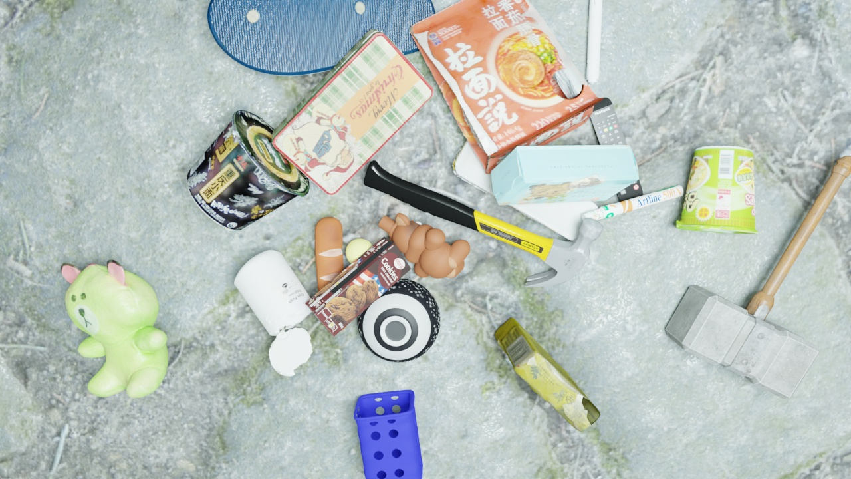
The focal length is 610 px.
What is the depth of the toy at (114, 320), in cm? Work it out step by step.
Endpoints: (108, 260), (141, 396)
Real size ≈ 19.9 cm
Size in the image = sqrt((141 - 108)^2 + (396 - 260)^2) = 140 px
Distance = focal length * real size / size in the image = 610 * 19.9 / 140 = 86.7 cm
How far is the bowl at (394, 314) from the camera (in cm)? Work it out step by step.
Endpoints: (370, 351), (433, 297)
Real size ≈ 11.7 cm
Size in the image = sqrt((433 - 370)^2 + (351 - 297)^2) = 83 px
Distance = focal length * real size / size in the image = 610 * 11.7 / 83 = 86.0 cm
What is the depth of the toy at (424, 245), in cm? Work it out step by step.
Endpoints: (378, 225), (464, 261)
Real size ≈ 13.0 cm
Size in the image = sqrt((464 - 378)^2 + (261 - 225)^2) = 93 px
Distance = focal length * real size / size in the image = 610 * 13.0 / 93 = 85.3 cm
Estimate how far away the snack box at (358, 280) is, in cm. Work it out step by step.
Endpoints: (319, 320), (398, 250)
Real size ≈ 14.4 cm
Size in the image = sqrt((398 - 319)^2 + (320 - 250)^2) = 106 px
Distance = focal length * real size / size in the image = 610 * 14.4 / 106 = 82.9 cm
